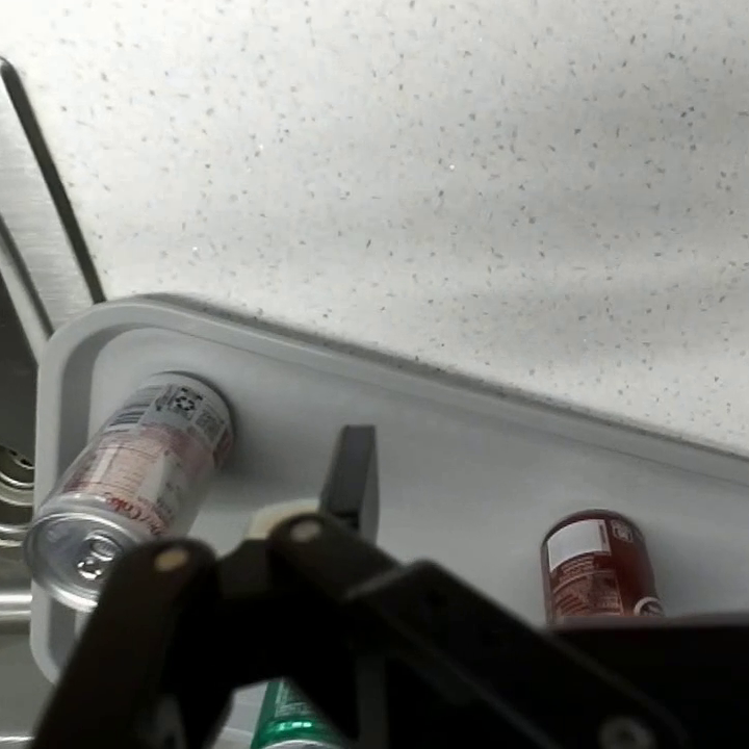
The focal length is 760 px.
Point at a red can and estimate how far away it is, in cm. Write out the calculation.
Pixel: (595, 567)
Edges: (542, 569), (649, 561)
Size in the image = sqrt((649 - 542)^2 + (569 - 561)^2) = 107 px
Actual size: about 5.4 cm
Depth = focal length * actual size / size in the image = 760 * 5.4 / 107 = 38.4 cm
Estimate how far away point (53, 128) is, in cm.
32.6
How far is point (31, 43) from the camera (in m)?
0.309
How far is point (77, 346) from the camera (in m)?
0.357
